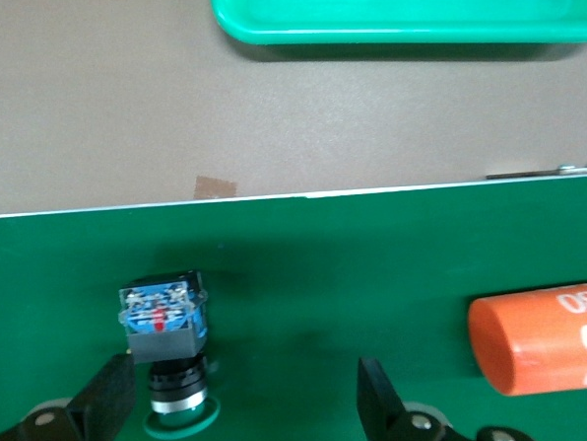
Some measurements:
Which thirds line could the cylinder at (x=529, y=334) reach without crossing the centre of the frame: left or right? right
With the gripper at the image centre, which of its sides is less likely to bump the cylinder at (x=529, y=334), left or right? left
